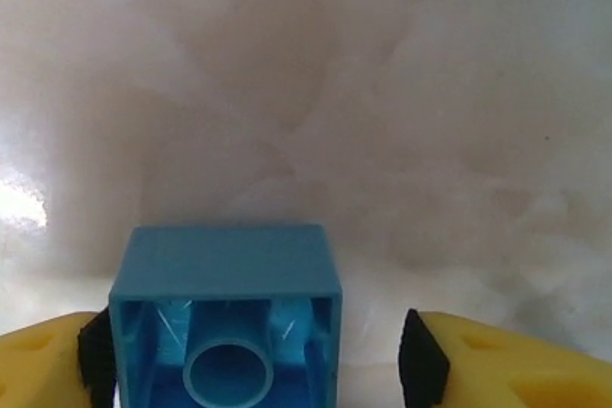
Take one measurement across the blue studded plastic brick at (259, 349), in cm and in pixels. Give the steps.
True size: about 3.1 cm
Edge pixels: (117, 349), (337, 349)
Size in the image = 337 - 117 = 220 px
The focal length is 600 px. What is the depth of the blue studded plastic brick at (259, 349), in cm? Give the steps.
Distance from the camera = focal length * true size / size in the image = 600 * 3.1 / 220 = 8.5 cm
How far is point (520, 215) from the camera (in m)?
0.104
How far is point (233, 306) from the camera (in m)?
0.091
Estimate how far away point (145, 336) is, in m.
0.092
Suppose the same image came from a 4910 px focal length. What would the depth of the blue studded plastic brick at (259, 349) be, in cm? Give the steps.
Distance from the camera = focal length * true size / size in the image = 4910 * 3.1 / 220 = 69.2 cm
